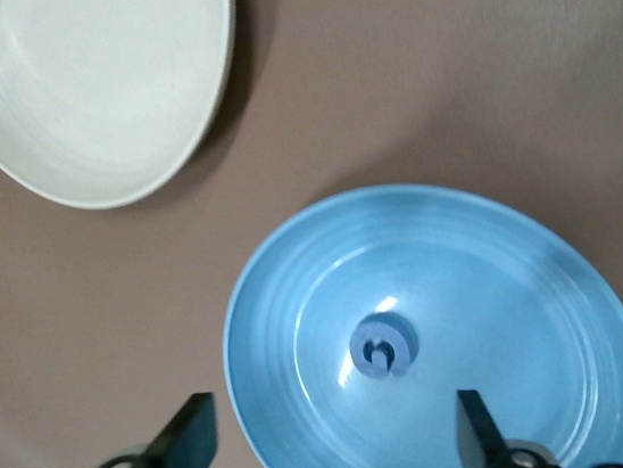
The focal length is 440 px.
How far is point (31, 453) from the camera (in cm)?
34.7
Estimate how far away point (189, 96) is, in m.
0.22
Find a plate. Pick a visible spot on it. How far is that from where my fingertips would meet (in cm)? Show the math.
Where the fingertips would meet: at (337, 400), depth ~ 16.4 cm
Plate: at (508, 314), depth ~ 19.2 cm
Forward = object depth - fingertip depth = 19.2 - 16.4 = 2.8 cm
Right of the fingertips ~ 7.3 cm
Down from the fingertips ~ -2.7 cm
Distance = sqrt(forward**2 + right**2 + down**2) = sqrt(2.8**2 + 7.3**2 + (-2.7)**2) = 8.3 cm
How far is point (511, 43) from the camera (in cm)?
17.5
